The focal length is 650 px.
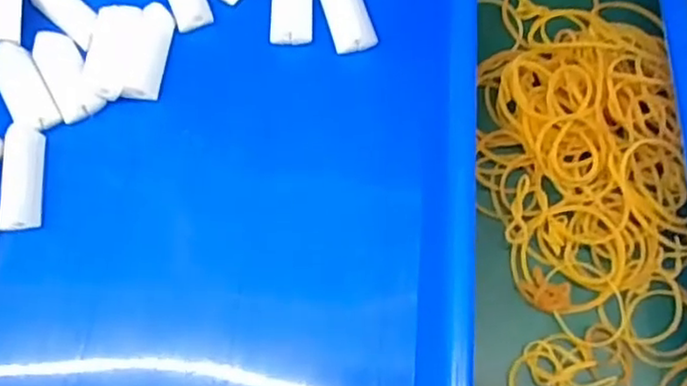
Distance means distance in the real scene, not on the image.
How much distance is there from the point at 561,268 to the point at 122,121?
21.2 centimetres

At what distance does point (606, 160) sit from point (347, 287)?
129mm

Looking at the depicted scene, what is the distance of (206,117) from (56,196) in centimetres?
7.7

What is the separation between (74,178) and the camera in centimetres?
29.8

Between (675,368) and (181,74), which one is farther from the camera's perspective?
(181,74)

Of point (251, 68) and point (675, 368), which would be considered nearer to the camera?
point (675, 368)

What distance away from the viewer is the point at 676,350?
275 mm

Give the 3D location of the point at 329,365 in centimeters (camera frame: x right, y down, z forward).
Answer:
(-0.6, 7.1, 26.8)

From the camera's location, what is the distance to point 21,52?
31.3cm

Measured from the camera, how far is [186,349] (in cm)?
26.9

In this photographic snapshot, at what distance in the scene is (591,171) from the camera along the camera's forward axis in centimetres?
29.4

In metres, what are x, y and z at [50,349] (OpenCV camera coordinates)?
(-0.122, 0.065, 0.270)

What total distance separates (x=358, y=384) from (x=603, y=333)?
0.104 m

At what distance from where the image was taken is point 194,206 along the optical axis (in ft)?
0.972

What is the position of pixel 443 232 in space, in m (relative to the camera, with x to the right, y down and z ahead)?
(0.041, 0.016, 0.265)

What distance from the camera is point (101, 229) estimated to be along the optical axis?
0.954 ft

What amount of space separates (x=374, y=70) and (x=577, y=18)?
0.110m

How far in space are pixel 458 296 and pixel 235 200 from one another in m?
0.110

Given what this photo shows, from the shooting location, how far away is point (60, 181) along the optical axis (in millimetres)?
297

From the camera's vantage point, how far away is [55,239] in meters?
0.288

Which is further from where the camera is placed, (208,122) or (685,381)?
(208,122)
